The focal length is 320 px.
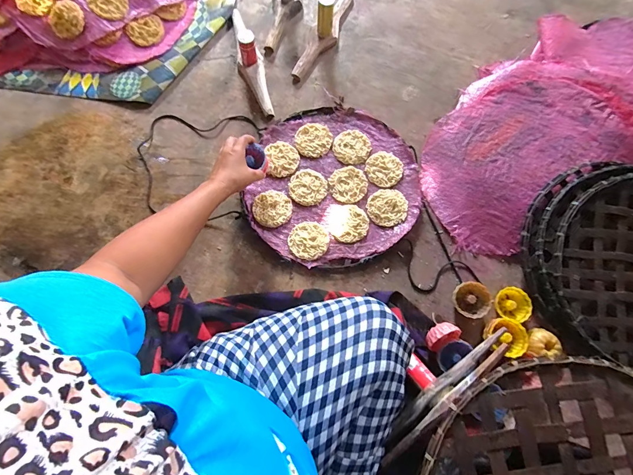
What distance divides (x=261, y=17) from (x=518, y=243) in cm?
77.0

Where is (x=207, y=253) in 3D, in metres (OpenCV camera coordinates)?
(-0.211, 0.030, 0.631)

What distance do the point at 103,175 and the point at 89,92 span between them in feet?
0.69

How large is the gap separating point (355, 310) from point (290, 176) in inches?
12.59

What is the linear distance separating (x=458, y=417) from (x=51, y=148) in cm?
86.5

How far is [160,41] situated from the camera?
73.6 centimetres

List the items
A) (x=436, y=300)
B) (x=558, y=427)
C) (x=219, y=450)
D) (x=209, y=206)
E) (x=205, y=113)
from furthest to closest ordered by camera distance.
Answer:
(x=205, y=113) → (x=436, y=300) → (x=209, y=206) → (x=558, y=427) → (x=219, y=450)

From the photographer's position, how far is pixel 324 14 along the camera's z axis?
68.4 centimetres

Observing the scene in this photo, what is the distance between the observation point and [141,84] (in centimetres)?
70.8

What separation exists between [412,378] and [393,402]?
0.09 meters

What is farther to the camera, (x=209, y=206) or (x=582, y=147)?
(x=582, y=147)

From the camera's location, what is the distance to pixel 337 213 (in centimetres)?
65.2

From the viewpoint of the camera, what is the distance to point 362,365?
43.3 centimetres

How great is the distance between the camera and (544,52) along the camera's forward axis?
0.73m

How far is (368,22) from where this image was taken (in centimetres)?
77.8

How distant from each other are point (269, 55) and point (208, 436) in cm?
77.3

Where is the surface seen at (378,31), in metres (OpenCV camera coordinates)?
(0.148, -0.493, 0.770)

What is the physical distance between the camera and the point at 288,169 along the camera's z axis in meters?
0.67

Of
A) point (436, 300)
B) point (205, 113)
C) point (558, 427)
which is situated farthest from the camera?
point (205, 113)

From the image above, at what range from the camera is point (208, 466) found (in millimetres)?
217

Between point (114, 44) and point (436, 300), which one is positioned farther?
point (114, 44)

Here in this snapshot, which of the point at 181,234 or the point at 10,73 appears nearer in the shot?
the point at 181,234

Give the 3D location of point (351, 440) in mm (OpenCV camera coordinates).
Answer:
(47, 271, 440)
